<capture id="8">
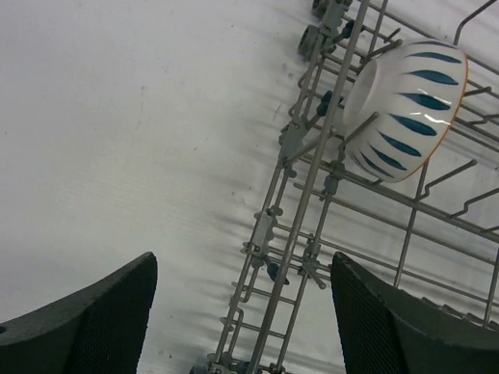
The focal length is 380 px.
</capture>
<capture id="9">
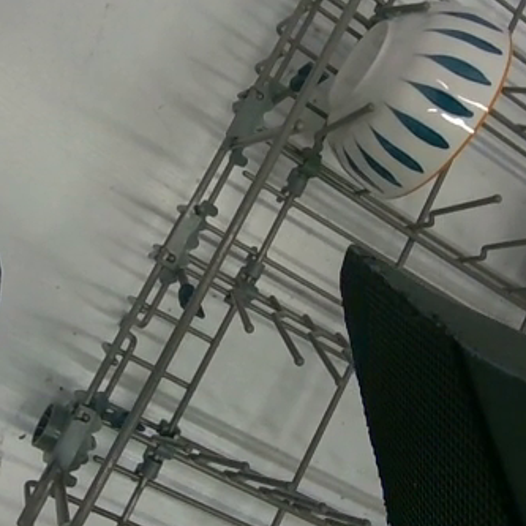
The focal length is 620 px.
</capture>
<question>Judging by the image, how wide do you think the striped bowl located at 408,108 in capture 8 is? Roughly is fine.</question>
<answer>8 centimetres.</answer>
